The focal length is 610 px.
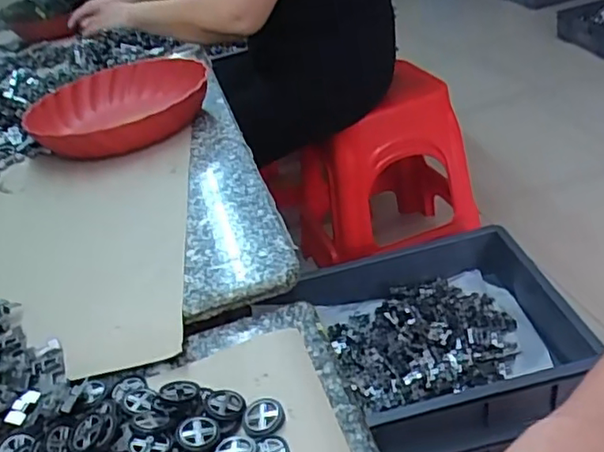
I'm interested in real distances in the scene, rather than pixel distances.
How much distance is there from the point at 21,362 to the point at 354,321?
88.1 cm

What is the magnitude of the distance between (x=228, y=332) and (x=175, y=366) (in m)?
0.049

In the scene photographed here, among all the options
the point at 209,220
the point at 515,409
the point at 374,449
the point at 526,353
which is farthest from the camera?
the point at 526,353

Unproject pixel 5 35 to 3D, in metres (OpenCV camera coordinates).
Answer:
(-0.744, -0.478, 1.536)

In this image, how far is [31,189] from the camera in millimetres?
710

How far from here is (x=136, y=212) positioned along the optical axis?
2.186 ft

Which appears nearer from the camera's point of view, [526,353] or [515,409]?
[515,409]

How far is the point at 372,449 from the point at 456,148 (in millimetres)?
1126

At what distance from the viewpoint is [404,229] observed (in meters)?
1.748

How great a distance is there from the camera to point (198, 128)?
2.546 ft

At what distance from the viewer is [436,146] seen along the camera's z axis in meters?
1.362

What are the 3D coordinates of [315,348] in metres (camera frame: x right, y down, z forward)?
(0.010, 0.090, 0.449)

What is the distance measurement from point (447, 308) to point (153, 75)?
706mm

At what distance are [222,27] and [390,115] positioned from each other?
370 mm

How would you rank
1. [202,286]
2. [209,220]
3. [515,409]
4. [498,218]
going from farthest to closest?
[498,218]
[515,409]
[209,220]
[202,286]

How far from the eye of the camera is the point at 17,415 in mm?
424

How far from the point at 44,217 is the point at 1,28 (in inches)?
41.16

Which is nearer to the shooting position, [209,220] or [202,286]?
[202,286]

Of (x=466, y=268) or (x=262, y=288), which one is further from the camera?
(x=466, y=268)

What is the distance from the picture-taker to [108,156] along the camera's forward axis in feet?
2.388

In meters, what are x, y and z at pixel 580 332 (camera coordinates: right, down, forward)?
(0.532, 0.203, 1.166)

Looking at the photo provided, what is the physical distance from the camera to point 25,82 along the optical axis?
0.920 meters

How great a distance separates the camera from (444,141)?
1356mm
